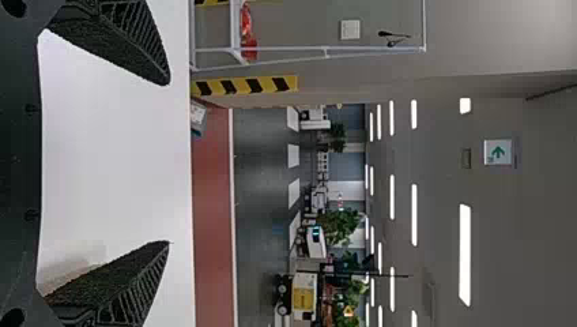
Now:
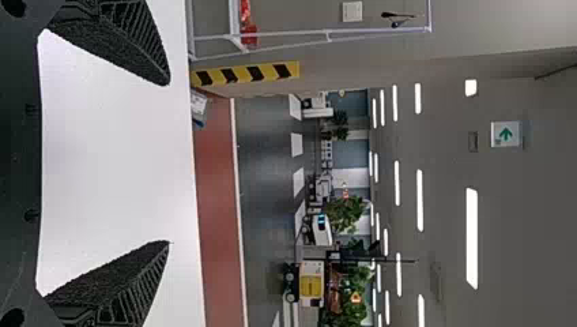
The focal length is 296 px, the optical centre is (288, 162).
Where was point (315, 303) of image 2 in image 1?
[307, 316]
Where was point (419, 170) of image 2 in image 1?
[414, 185]
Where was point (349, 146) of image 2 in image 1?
[345, 158]
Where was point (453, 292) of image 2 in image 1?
[446, 308]
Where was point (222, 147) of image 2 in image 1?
[219, 157]
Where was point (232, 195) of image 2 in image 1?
[226, 205]
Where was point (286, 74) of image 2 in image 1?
[284, 87]
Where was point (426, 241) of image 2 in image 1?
[420, 256]
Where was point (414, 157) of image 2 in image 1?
[409, 172]
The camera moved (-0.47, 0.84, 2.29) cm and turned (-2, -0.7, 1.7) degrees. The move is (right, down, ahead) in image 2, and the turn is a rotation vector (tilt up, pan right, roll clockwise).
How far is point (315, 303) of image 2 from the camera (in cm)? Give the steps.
In image 1: (307, 316)
Lens distortion: small
With the camera's turn undone = (307, 316) rotated by (2, 0.7, -1.7) degrees = (315, 303)
Shift in x = 315 − 315 = 0 px, too small to triangulate
Estimated depth ≈ 515.1 cm
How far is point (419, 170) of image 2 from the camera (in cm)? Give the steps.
In image 1: (414, 185)
Lens distortion: small
With the camera's turn undone = (414, 185) rotated by (2, 0.7, -1.7) degrees = (419, 171)
Shift in y = 171 − 170 = 1 px, too small to triangulate
Estimated depth ≈ 610.2 cm
